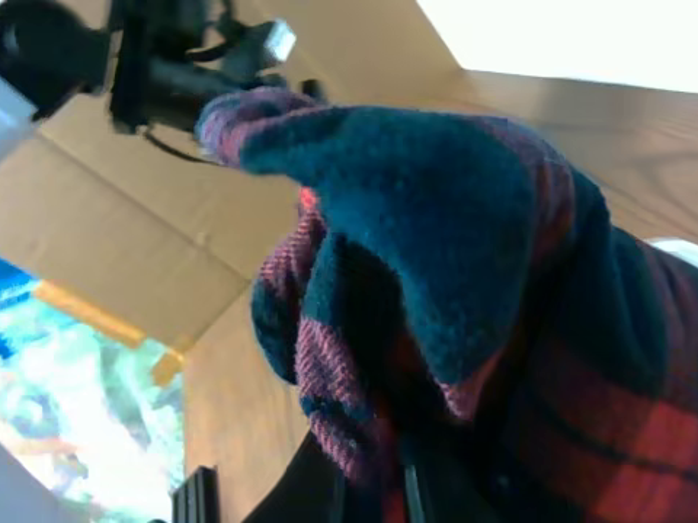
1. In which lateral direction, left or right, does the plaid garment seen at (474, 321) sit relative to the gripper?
Right.
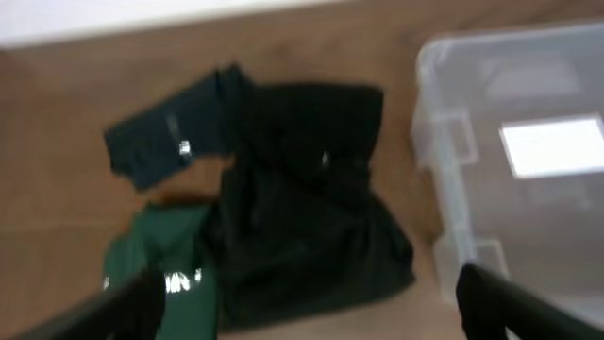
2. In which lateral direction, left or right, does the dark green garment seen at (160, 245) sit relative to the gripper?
Left.
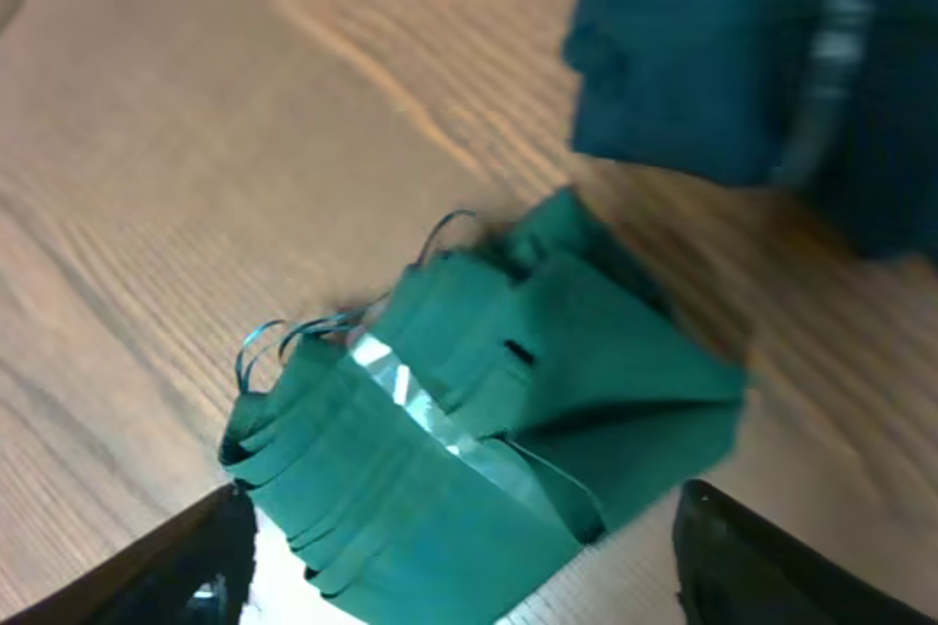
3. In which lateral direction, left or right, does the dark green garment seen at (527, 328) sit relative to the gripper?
Right.
